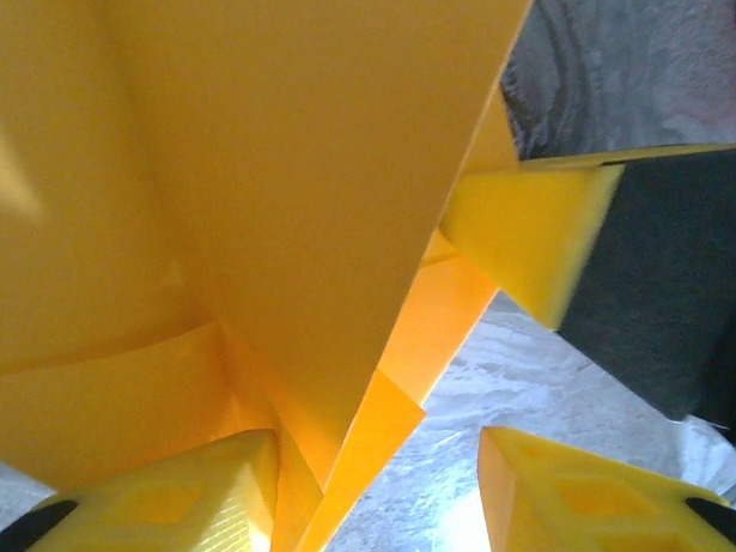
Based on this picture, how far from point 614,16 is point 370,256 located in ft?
0.451

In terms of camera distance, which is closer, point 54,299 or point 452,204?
point 54,299

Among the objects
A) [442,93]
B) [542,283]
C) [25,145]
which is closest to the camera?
[442,93]

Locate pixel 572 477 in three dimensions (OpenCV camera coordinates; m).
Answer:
(0.030, 0.030, 0.069)

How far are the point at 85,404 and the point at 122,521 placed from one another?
1.24 inches

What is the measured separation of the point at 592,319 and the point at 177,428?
88 mm

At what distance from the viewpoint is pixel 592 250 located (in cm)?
9.1

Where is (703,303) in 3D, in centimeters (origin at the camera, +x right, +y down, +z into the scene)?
(6.5, 0.5, 9.0)

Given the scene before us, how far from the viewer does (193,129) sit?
0.252 feet

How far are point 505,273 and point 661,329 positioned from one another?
0.105 feet

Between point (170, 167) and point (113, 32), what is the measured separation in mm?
23

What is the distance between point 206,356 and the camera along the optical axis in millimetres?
100

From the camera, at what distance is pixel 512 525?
0.072 m

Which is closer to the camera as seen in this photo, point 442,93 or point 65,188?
point 442,93

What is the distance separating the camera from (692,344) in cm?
9.2

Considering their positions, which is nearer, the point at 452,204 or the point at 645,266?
the point at 645,266

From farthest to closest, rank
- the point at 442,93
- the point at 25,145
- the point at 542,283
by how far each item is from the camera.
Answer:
the point at 542,283
the point at 25,145
the point at 442,93

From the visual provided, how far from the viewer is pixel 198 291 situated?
0.098m

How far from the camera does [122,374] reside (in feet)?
0.287

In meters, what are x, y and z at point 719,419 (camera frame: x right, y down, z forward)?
(0.075, 0.031, 0.099)

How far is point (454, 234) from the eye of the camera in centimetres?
11.2

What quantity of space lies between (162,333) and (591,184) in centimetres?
9.0

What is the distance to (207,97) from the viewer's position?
0.236 ft
